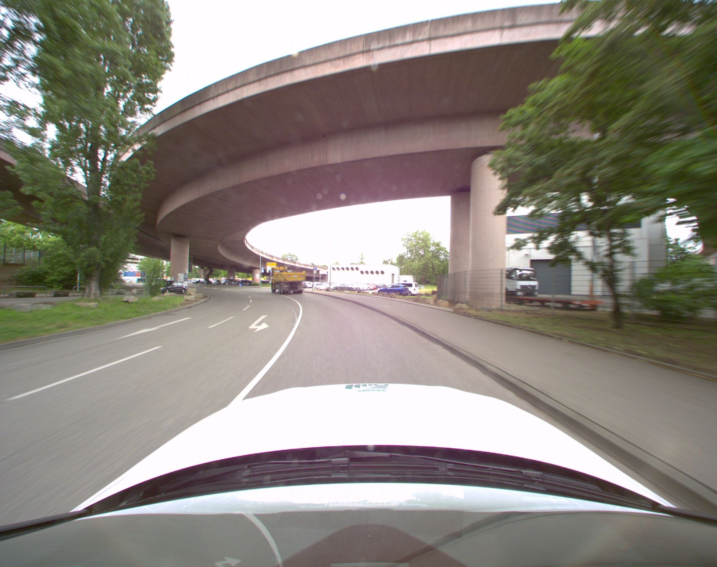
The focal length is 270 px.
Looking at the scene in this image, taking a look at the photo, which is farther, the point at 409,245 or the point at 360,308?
the point at 409,245

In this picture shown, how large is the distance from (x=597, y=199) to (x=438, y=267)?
237ft

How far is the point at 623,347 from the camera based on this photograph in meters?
5.28

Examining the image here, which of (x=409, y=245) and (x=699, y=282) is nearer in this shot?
(x=699, y=282)

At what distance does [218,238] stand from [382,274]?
45524 mm

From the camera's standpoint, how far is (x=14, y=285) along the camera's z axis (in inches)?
884

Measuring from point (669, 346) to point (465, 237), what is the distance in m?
16.0

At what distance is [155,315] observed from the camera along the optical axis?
1313 centimetres

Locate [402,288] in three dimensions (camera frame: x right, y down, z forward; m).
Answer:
(5.24, 0.82, 35.70)

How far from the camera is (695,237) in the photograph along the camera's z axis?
12.9 ft

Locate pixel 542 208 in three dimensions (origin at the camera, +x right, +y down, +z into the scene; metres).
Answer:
(4.80, -1.94, 7.20)

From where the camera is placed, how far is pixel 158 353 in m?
6.00

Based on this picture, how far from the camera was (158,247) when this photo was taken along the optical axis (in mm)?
55587

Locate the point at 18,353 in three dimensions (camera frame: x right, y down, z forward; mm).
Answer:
(-7961, 1628, 6187)

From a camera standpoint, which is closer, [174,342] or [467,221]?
[174,342]

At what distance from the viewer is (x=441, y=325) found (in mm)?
8300

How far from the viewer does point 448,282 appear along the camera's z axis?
2021cm

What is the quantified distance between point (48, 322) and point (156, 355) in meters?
6.65

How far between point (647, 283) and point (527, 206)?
8.01m

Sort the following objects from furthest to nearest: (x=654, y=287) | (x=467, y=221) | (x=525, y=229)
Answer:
(x=525, y=229), (x=467, y=221), (x=654, y=287)

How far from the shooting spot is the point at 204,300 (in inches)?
885

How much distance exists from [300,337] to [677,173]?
8.03 meters

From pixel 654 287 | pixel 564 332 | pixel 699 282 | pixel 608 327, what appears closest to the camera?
pixel 564 332
